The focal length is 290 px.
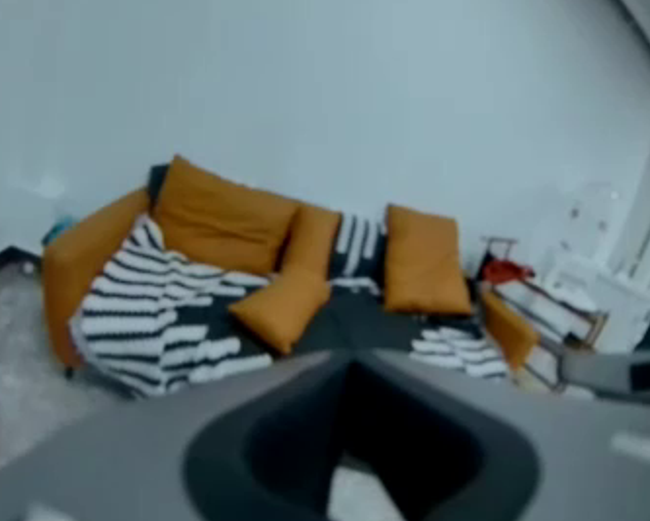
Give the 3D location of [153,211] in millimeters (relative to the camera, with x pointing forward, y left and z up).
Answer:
(1012, 644, 165)

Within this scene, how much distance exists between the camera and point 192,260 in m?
1.016

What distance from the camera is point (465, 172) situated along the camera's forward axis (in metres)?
1.331

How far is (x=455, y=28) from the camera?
1.029 meters

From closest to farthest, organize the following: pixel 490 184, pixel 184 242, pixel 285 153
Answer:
1. pixel 184 242
2. pixel 285 153
3. pixel 490 184

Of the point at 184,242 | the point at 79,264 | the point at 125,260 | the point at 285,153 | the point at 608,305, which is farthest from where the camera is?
the point at 608,305

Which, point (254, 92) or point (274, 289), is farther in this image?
point (254, 92)

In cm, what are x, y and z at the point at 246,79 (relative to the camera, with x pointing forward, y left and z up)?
(99.9, 32.1, 70.2)

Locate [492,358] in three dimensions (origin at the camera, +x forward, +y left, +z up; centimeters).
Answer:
(109.6, -67.6, -42.2)

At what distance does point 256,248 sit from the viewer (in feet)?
3.605

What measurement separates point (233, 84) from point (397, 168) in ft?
2.616

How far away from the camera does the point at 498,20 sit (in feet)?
3.378

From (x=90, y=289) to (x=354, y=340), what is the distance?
2.616 feet

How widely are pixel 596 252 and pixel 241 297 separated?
189.8 cm

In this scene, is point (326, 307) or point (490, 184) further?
point (490, 184)

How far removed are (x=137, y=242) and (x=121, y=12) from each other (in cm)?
91.5

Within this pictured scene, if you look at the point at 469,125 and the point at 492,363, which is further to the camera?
the point at 469,125

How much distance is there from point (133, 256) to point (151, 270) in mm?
78

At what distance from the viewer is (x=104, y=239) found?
0.766m

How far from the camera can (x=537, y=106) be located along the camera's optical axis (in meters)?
1.254

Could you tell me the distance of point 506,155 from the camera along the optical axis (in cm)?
133.5

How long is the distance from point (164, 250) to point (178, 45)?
787 millimetres

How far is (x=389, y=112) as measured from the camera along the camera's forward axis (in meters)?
1.156
